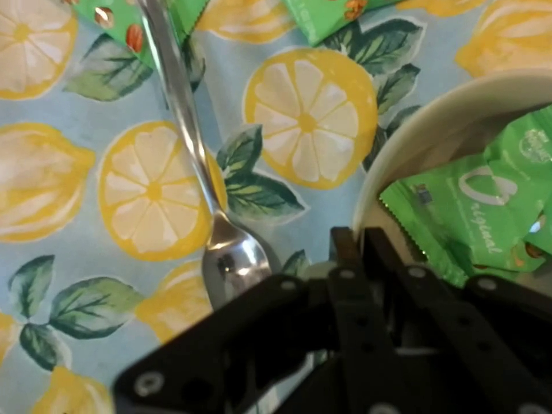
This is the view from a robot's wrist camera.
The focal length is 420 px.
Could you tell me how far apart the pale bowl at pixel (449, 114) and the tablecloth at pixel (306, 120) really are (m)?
about 0.081 meters
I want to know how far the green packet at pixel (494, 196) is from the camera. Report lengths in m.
about 0.196 meters
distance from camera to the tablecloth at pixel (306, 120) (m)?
about 0.238 meters
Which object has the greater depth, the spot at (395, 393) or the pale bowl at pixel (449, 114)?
the pale bowl at pixel (449, 114)
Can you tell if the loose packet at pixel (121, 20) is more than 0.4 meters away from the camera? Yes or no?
no
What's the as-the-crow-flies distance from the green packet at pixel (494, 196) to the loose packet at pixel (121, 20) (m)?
about 0.215 meters
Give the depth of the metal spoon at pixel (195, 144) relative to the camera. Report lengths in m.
about 0.235 meters
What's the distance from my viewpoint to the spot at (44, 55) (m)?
about 0.245 meters
